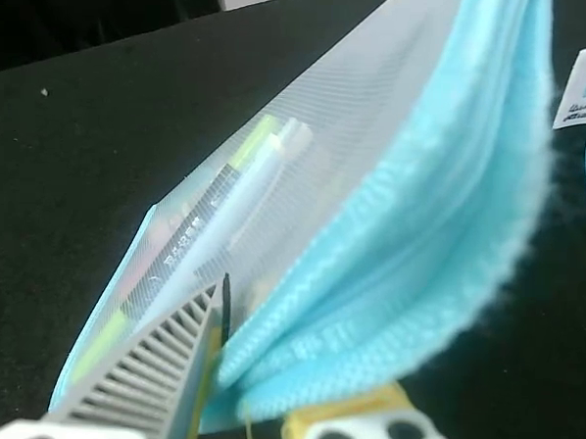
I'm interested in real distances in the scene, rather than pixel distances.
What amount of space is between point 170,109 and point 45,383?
0.211 m

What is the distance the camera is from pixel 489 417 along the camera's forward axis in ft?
0.641

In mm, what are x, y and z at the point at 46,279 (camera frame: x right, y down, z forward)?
(-145, 35, 257)

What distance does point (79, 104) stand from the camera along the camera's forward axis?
35.7 centimetres

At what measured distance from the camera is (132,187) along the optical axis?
0.298m

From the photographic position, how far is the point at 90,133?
0.335 meters

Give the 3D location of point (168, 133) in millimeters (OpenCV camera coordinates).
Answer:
(-92, -63, 327)

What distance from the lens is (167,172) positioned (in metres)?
0.301

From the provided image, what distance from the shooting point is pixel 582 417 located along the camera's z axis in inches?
7.61

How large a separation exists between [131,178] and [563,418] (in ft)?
0.902

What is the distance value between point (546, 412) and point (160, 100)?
31.9 cm

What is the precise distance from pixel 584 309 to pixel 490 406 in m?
0.071

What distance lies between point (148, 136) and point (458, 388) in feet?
0.850

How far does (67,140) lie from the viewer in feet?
1.091

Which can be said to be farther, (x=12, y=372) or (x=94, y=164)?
(x=94, y=164)

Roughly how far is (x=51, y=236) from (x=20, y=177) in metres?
0.069

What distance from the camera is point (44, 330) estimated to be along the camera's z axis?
0.237 metres

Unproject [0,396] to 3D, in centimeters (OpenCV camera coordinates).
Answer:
(-14.5, 8.8, 21.6)

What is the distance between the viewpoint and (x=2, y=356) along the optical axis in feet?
0.753
